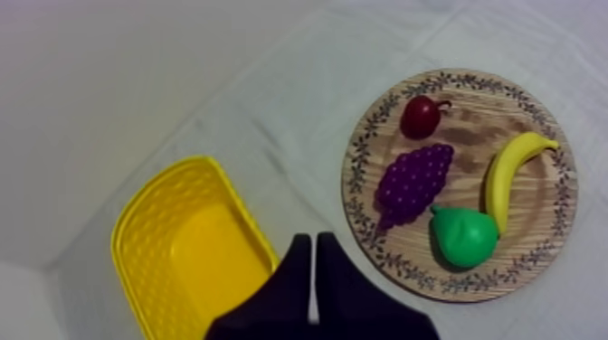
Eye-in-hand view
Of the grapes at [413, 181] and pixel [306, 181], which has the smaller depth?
grapes at [413, 181]

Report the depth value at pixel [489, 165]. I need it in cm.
42.3

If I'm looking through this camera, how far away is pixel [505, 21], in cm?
50.0

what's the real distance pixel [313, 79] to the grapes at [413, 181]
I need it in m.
0.256

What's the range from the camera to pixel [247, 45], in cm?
58.4

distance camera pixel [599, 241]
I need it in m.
0.335

